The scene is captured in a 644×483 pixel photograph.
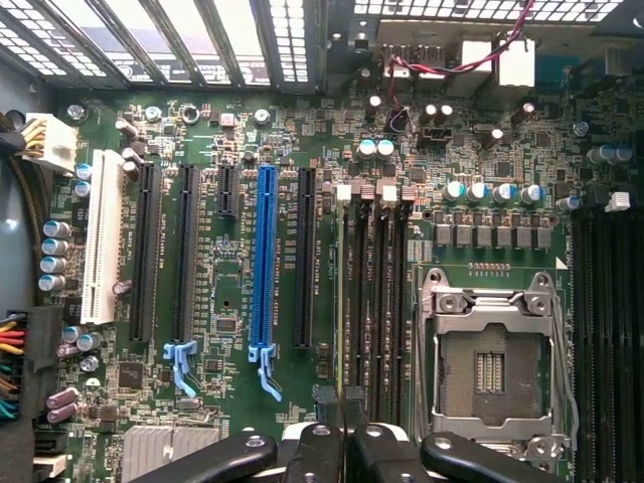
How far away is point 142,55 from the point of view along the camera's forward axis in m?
0.182

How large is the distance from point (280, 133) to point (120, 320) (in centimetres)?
12.9

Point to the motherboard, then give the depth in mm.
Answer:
(221, 423), 200 mm

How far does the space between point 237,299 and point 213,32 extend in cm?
12.3

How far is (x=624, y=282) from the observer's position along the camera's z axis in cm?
20.4

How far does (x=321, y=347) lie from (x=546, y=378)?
116mm

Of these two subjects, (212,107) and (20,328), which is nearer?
(20,328)

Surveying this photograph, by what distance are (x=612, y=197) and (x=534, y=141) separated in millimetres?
47

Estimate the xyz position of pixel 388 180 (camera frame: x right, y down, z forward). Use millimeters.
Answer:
(36, -35, 210)

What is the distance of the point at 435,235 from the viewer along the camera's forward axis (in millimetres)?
206

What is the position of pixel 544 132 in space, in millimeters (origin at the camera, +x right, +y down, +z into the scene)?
(121, -62, 213)

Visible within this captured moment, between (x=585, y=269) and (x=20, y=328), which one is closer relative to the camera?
(x=20, y=328)

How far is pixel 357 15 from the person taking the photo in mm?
178

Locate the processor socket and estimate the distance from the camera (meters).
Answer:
[493, 362], 0.200 meters

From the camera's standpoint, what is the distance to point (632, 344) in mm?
202

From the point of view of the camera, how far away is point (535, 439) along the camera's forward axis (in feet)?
0.641

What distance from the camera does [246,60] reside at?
186 mm

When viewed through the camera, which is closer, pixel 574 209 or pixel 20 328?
pixel 20 328

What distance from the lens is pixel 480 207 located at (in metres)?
0.209
